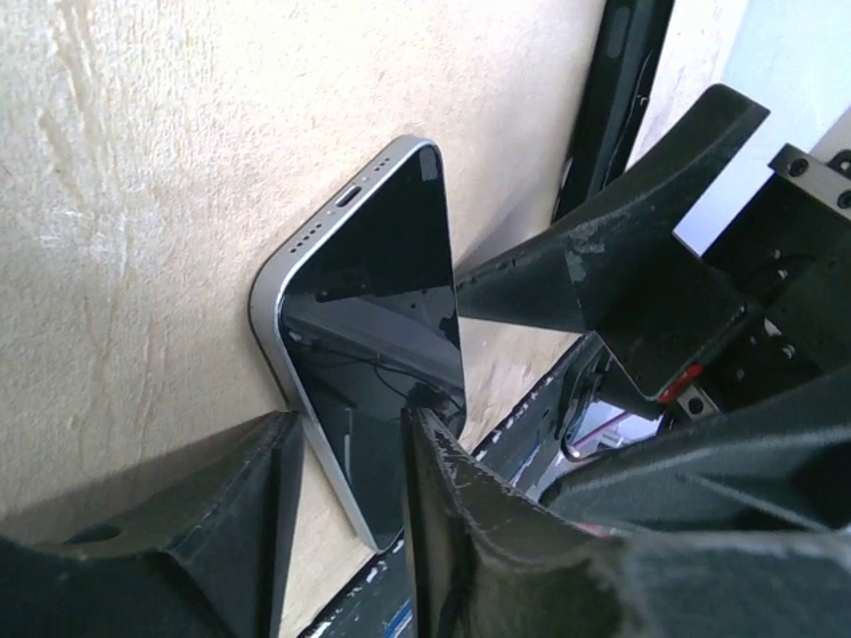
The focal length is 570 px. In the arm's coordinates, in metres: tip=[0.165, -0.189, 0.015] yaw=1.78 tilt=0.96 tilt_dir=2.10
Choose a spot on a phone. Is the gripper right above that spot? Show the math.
Phone: at (354, 309)
Where the gripper would land: (331, 411)
Error right in the picture ≈ 0.011 m
Error up in the picture ≈ 0.026 m
Picture right, in the arm's axes = (cos(yaw), sin(yaw)) = (cos(1.78), sin(1.78)) = (-0.208, 0.978)
Picture up, in the arm's axes = (-sin(yaw), cos(yaw)) = (-0.978, -0.208)
Move = error right · picture right + error up · picture up = 0.011 · (-0.208, 0.978) + 0.026 · (-0.978, -0.208) = (-0.028, 0.005) m
Target = tip + move = (0.165, -0.189) + (-0.028, 0.005) = (0.137, -0.184) m
Length of the move = √((-0.028)² + 0.005²) = 0.028 m
Lined up (within 0.02 m)? 0.028 ≥ 0.02, so no
